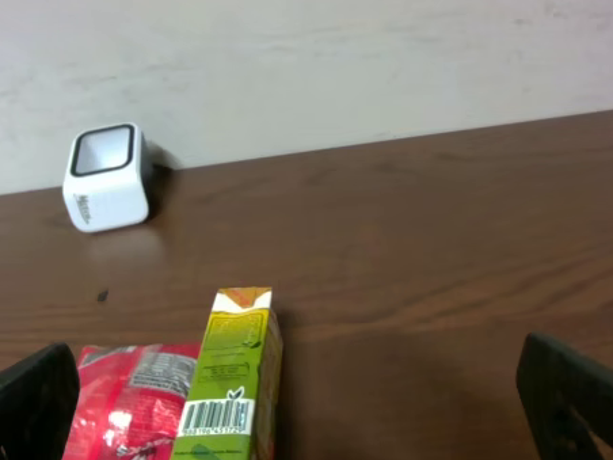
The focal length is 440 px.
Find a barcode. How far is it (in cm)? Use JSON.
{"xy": [213, 417], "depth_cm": 21.5}
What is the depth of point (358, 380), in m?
0.287
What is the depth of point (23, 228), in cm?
55.0
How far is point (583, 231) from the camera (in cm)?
38.1
